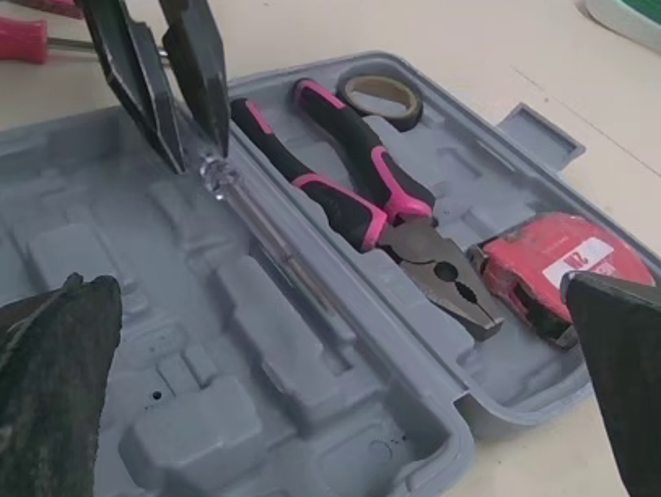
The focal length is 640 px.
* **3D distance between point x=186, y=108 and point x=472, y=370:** 0.141 m
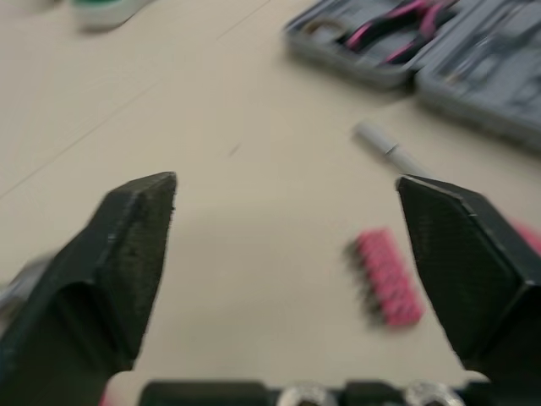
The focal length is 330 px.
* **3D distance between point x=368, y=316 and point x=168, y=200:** 0.127 m
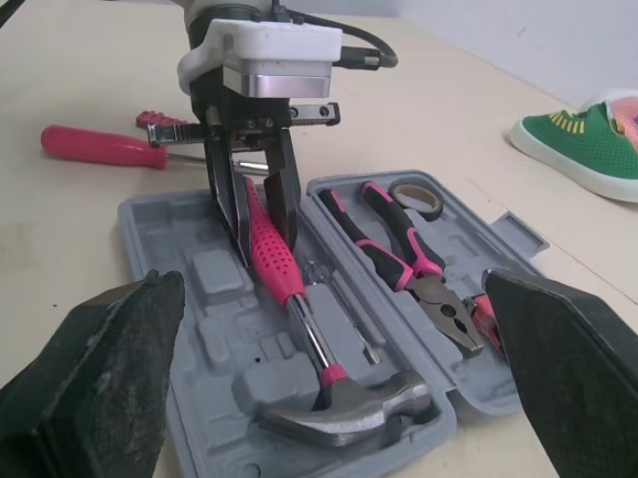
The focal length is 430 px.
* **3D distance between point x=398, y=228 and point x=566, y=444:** 0.237 m
